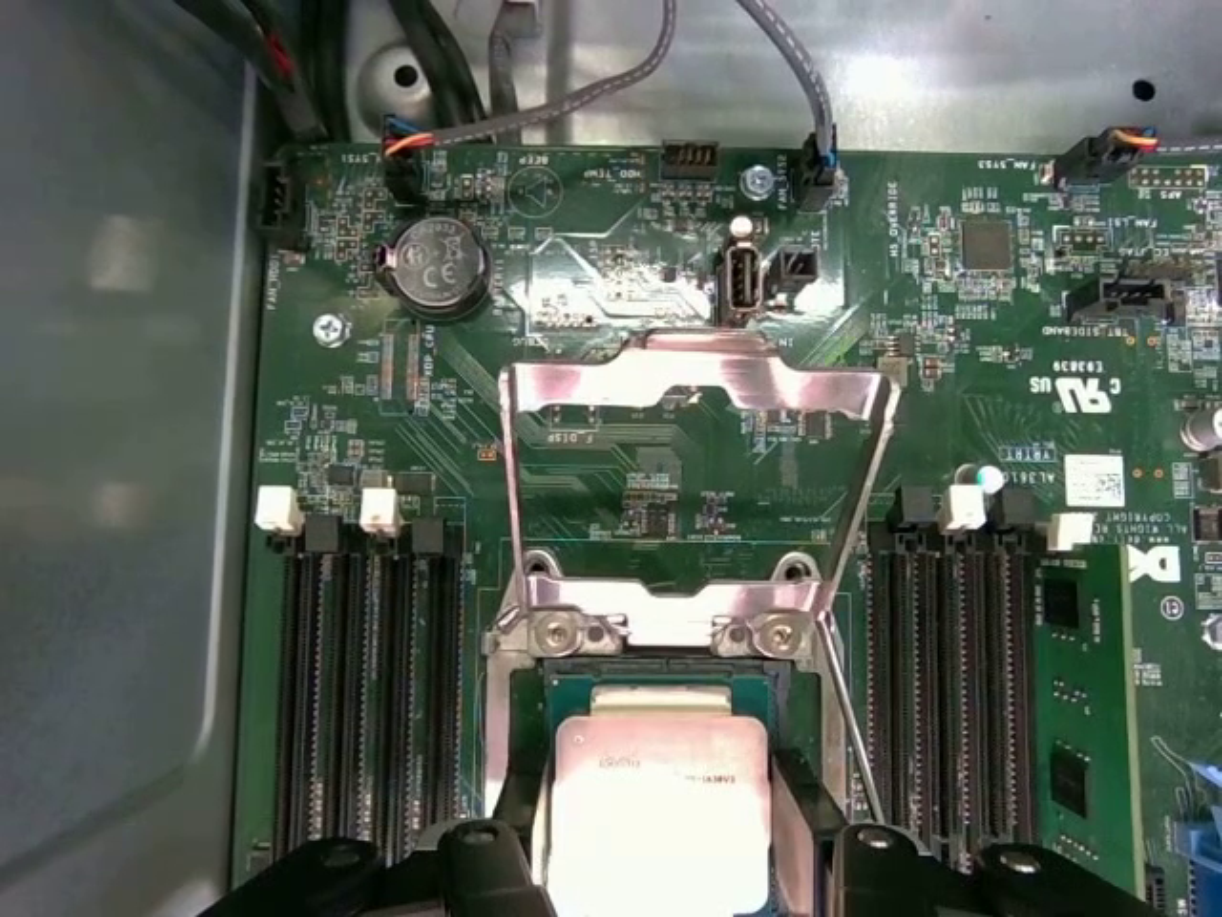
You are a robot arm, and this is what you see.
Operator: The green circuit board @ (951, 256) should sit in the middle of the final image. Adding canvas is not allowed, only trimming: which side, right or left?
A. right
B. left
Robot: B
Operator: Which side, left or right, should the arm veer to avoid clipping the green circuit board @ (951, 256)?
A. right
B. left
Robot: B
